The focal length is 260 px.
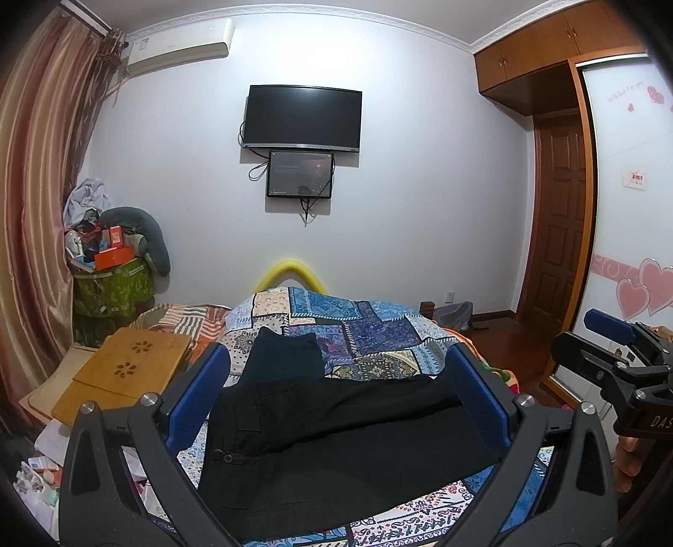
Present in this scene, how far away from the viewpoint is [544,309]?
174.1cm

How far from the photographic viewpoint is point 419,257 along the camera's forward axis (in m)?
1.84

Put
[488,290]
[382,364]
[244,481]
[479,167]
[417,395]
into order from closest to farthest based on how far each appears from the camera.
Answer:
1. [244,481]
2. [417,395]
3. [382,364]
4. [479,167]
5. [488,290]

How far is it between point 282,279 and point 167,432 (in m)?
1.64

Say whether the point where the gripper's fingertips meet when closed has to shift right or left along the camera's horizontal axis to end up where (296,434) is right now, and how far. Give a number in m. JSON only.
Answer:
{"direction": "left", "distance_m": 0.069}

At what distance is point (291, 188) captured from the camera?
4.853 feet

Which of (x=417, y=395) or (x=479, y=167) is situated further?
(x=479, y=167)

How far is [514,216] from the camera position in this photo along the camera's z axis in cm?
192.4

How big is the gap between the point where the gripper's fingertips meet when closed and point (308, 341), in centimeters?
64.2

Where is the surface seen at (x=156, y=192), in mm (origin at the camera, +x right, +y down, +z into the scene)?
(-1208, -523, 1359)

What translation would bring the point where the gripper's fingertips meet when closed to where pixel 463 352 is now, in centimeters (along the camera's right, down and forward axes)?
(5.6, 0.1, -2.9)

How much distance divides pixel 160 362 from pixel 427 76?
7.521 feet

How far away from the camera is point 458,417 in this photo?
15.78 inches

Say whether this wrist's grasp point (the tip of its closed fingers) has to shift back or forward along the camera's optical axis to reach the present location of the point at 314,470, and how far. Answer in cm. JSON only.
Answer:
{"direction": "forward", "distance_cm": 15.7}

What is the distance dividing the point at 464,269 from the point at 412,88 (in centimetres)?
147.8

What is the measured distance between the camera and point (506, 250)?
2.00 meters

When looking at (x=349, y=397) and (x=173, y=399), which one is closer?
(x=173, y=399)

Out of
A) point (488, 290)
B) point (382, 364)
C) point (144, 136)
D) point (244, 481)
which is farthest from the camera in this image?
point (488, 290)

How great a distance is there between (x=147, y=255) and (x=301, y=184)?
1085mm

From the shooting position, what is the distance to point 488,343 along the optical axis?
68.03 inches

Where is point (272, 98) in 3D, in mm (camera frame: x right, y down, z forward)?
(-398, -1066, 1300)

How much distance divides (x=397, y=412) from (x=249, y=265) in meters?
1.42

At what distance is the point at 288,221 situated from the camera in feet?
5.24

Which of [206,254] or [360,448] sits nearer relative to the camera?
[360,448]

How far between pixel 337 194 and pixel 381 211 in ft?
1.05

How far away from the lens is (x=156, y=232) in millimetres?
1324

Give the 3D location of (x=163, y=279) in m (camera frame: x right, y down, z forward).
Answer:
(-1.217, 0.057, 1.516)
